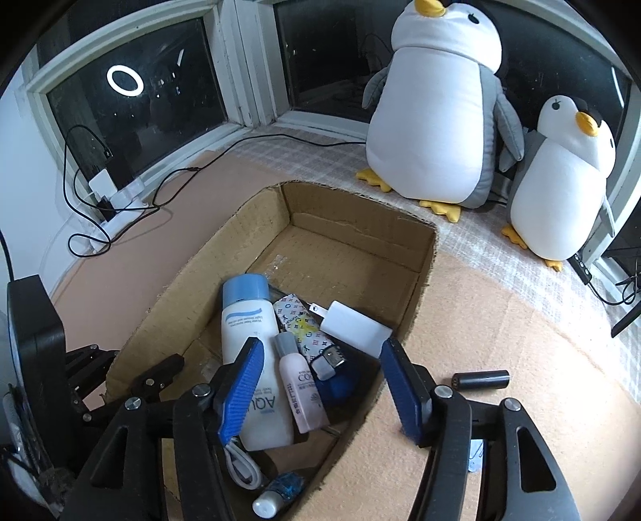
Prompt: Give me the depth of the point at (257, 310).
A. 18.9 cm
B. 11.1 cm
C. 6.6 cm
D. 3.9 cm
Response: A

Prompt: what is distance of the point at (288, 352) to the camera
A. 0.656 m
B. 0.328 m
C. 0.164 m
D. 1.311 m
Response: C

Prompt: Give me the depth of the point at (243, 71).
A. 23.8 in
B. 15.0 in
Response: B

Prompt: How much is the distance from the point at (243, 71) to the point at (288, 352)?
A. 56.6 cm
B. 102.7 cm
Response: A

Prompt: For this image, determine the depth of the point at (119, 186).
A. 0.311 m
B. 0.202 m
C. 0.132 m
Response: A

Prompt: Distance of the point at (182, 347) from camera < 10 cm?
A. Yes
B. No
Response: B

